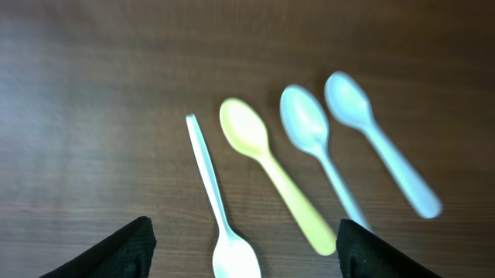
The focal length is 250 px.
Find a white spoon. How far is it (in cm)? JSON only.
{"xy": [348, 101], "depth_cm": 22.7}
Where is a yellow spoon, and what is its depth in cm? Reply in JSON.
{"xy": [243, 126], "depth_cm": 21.7}
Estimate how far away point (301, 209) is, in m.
0.216
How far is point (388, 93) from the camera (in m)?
0.240
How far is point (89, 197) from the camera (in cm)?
21.0
